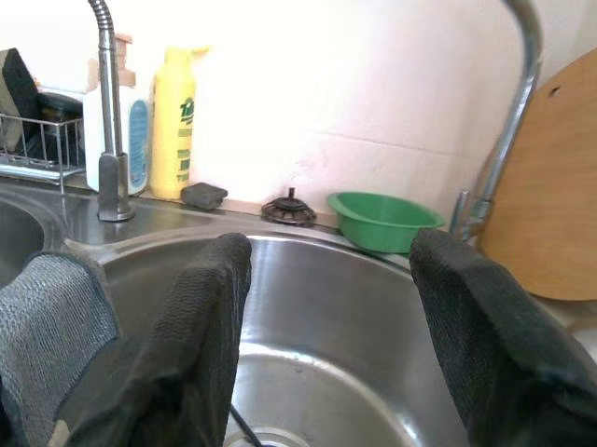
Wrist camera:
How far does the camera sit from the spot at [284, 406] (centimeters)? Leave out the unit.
41.5
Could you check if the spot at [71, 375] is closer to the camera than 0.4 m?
Yes.
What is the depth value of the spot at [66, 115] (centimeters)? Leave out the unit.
44.1
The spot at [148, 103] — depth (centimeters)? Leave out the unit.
44.7
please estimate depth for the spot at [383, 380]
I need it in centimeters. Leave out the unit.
40.6
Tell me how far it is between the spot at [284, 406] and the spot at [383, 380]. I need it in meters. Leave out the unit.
0.112
